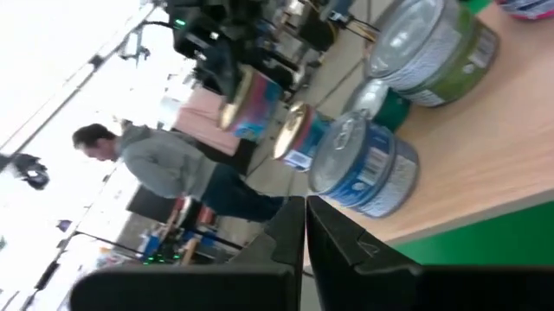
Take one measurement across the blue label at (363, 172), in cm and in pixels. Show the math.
Real size ≈ 7.5 cm
Endpoints: (344, 206), (388, 131)
Size in pixels = sqrt((388 - 344)^2 + (206 - 131)^2) = 87 px
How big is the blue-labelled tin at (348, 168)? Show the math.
Real size ≈ 7.2 cm
Endpoints: (333, 199), (371, 123)
Size in pixels = sqrt((371 - 333)^2 + (199 - 123)^2) = 85 px
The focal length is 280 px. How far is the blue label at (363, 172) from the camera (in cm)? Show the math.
Depth = focal length * real size / size in pixels = 280 * 7.5 / 87 = 24.1 cm
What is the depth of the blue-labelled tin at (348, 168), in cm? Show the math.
Depth = focal length * real size / size in pixels = 280 * 7.2 / 85 = 23.7 cm
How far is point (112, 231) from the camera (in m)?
3.54
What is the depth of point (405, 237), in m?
0.23
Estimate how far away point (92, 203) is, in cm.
351.7
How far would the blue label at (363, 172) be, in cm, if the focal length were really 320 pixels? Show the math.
Depth = focal length * real size / size in pixels = 320 * 7.5 / 87 = 27.6 cm
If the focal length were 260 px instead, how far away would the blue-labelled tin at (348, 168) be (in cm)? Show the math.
Depth = focal length * real size / size in pixels = 260 * 7.2 / 85 = 22.0 cm
